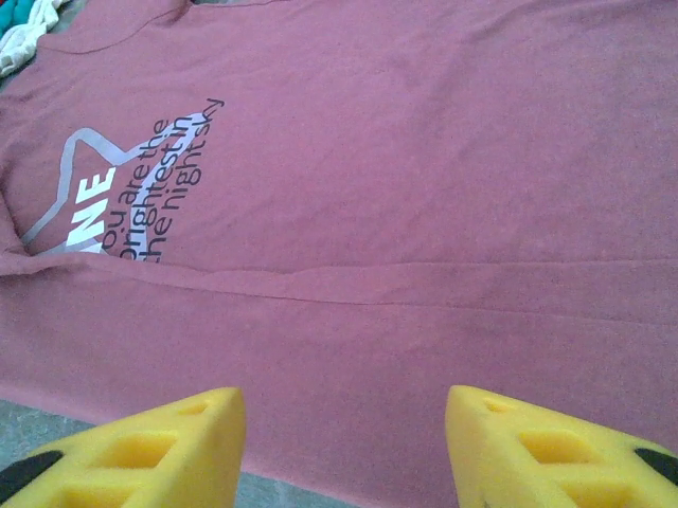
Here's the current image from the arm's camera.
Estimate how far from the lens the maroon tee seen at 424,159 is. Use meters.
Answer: The depth is 0.220 m.
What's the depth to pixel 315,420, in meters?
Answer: The camera is 0.176 m from pixel 315,420.
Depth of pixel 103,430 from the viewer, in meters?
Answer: Approximately 0.071 m.
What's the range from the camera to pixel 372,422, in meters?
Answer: It's about 0.170 m away.
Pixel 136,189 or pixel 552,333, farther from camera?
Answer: I'd go with pixel 136,189.
